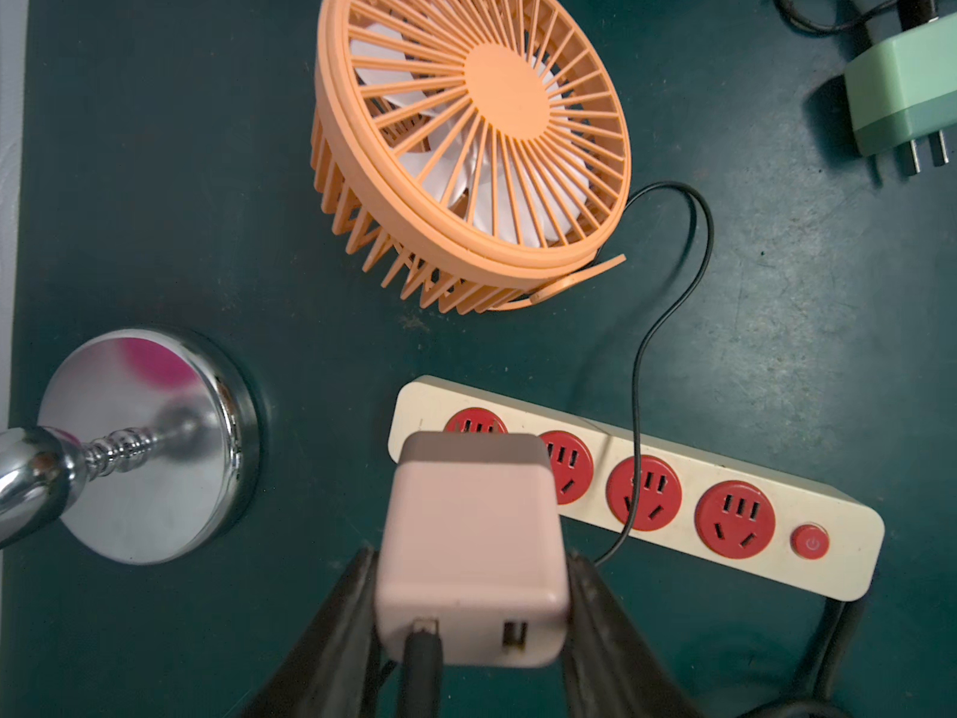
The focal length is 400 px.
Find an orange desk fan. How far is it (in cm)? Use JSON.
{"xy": [474, 153], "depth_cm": 14.1}
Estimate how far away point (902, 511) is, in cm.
21.7
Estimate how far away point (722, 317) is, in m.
0.226
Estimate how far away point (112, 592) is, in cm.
28.4
